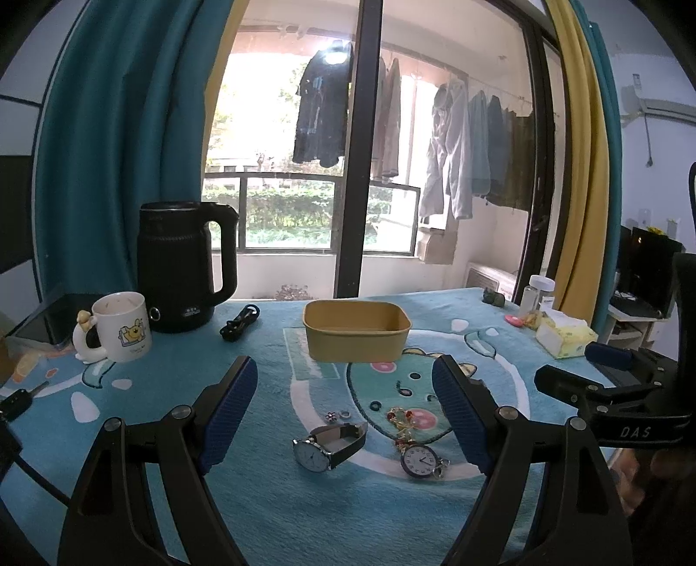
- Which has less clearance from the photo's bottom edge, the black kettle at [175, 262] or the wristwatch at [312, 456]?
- The wristwatch.
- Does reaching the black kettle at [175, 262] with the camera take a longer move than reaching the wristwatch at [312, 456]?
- Yes.
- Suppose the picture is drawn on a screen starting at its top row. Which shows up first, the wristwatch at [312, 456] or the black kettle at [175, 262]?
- The black kettle.
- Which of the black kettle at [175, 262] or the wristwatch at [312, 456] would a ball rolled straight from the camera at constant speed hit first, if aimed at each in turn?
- The wristwatch.
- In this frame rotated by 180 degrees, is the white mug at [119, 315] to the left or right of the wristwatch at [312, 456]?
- Right.
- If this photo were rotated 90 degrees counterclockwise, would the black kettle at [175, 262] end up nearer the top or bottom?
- Bottom.
